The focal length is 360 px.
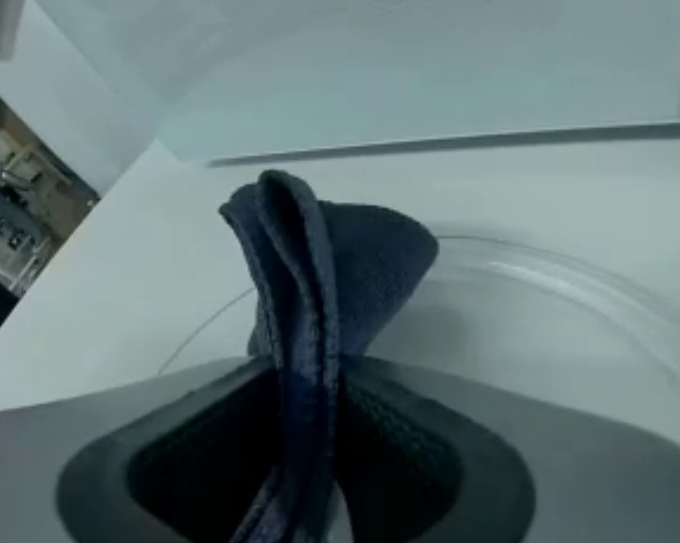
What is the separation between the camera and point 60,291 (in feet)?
1.138

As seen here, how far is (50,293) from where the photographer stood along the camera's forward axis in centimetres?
35.7

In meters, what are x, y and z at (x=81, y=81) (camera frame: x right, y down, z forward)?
(-1.134, -0.776, 1.168)

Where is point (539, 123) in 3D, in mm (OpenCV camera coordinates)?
(89, -60, 138)

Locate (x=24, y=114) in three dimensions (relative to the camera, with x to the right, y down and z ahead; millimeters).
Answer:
(-2383, -1053, 1917)

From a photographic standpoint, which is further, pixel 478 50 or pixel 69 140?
pixel 69 140

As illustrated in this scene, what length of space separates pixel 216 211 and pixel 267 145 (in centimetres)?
7.6

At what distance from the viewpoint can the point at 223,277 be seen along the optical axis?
0.229m

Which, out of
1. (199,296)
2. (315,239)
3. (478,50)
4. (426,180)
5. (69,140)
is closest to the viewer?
(315,239)

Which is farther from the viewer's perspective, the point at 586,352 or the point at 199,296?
the point at 199,296

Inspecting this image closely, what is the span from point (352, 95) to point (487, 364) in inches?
5.37

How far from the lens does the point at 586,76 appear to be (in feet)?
0.356

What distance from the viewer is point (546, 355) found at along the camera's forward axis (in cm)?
12.1

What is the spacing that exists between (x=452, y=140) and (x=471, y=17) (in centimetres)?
8.6

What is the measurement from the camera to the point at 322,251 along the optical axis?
9.8cm

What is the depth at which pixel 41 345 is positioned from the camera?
306mm

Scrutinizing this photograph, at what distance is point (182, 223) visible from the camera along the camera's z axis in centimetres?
29.1

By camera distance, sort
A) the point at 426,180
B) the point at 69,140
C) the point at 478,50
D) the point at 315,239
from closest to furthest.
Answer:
the point at 315,239, the point at 478,50, the point at 426,180, the point at 69,140

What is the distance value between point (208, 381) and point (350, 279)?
4.9 cm

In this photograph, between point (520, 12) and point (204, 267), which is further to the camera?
point (204, 267)

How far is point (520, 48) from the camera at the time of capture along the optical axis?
11.0 cm

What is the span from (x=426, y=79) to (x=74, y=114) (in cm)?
215.9

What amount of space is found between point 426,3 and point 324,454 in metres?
0.155
